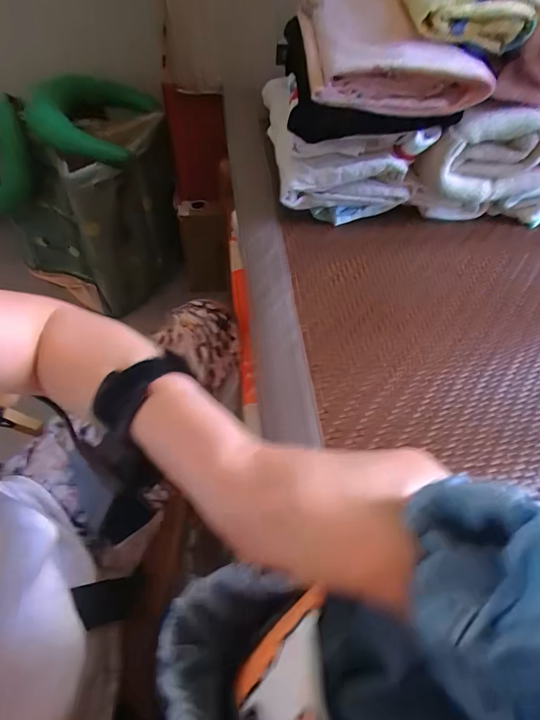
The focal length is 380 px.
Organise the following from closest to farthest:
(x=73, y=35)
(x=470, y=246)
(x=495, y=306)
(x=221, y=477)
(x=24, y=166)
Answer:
(x=221, y=477) → (x=495, y=306) → (x=470, y=246) → (x=73, y=35) → (x=24, y=166)

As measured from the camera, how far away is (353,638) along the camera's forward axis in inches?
5.78

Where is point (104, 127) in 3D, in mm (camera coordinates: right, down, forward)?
(-351, -494, 777)

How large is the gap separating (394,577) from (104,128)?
93.6cm

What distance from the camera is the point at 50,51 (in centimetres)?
70.2

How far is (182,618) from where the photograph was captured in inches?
6.61

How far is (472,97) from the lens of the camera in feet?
0.966

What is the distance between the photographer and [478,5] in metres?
0.267

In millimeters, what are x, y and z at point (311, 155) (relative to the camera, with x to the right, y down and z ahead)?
(39, -195, 356)

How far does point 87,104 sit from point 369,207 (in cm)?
82.9

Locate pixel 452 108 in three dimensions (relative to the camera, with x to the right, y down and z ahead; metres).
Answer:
(0.147, -0.204, 0.304)

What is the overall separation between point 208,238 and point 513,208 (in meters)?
0.628

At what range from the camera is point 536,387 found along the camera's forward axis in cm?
31.5

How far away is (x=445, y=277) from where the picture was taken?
0.355 metres

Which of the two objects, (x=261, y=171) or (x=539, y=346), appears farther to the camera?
(x=261, y=171)

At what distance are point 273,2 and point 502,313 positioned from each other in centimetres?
54.4

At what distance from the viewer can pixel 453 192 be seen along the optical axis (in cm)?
36.5

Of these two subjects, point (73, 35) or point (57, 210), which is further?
point (57, 210)

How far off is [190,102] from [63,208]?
39.6cm

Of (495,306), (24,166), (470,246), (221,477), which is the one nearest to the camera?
(221,477)

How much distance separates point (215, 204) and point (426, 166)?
55.4 cm

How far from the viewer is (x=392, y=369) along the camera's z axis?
30.7 centimetres

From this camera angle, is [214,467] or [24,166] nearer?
[214,467]
